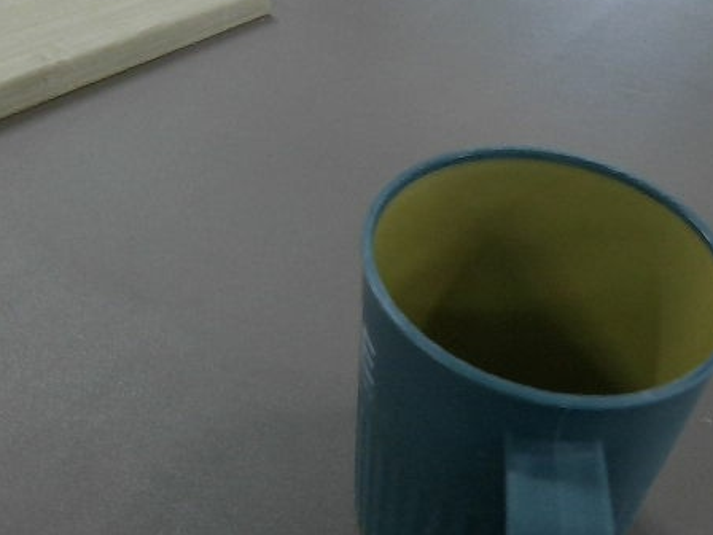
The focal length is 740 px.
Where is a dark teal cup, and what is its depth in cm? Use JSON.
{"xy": [553, 309], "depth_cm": 20.7}
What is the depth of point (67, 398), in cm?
22.5
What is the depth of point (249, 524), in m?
0.201
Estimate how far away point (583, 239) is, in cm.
19.3
